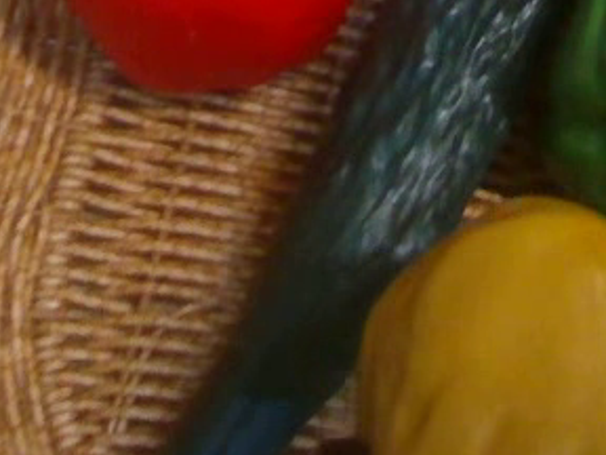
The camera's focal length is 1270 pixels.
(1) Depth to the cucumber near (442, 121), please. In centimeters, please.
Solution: ~25.3 cm
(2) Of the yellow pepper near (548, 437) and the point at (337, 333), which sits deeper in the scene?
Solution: the point at (337, 333)
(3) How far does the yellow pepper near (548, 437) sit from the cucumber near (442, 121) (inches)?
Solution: ~4.2 in
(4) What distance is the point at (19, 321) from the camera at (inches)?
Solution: ~11.1 in
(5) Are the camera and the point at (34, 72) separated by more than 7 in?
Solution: yes
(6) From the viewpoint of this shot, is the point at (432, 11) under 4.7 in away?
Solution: no
